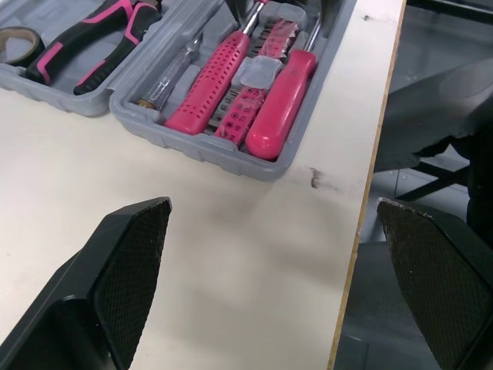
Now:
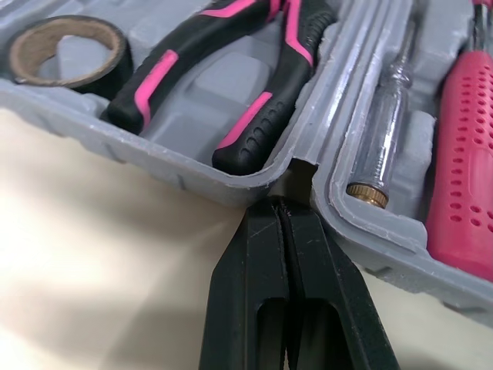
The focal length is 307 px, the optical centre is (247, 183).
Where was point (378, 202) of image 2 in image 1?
[147, 106]
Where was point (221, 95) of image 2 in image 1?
[86, 63]
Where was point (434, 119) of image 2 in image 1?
[199, 68]
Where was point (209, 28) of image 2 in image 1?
[84, 29]
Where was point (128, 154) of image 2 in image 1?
[34, 92]
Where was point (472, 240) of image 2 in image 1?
[179, 117]
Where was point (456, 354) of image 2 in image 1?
[174, 168]
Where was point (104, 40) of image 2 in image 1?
[30, 39]
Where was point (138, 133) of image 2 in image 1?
[42, 83]
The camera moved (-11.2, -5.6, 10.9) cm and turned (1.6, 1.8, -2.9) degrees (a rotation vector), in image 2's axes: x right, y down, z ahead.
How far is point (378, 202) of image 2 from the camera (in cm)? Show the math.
Match in image 1: (147, 106)
Lens distortion: small
Corrected for the turn = (147, 106) rotated by (-1.6, -1.8, 2.9) degrees = (141, 109)
Disparity in x = 141 − 378 = -237 px
Pixels from centre = 141 − 247 = -106 px
Depth = (focal length × move right − pixels from centre × move ahead) ÷ disparity = (307 × (-11.2) − (-106) × 10.9) ÷ (-237) = (-3438.4 − (-1155.4)) ÷ (-237) = -2283 ÷ (-237) = 9.6 cm
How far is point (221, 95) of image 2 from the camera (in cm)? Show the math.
Match in image 1: (86, 63)
Lens distortion: small
Corrected for the turn = (86, 63) rotated by (-1.6, -1.8, 2.9) degrees = (81, 63)
Disparity in x = 81 − 221 = -140 px
Pixels from centre = 81 − 247 = -166 px
Depth = (focal length × move right − pixels from centre × move ahead) ÷ disparity = (307 × (-11.2) − (-166) × 10.9) ÷ (-140) = (-3438.4 − (-1809.4)) ÷ (-140) = -1629 ÷ (-140) = 11.6 cm
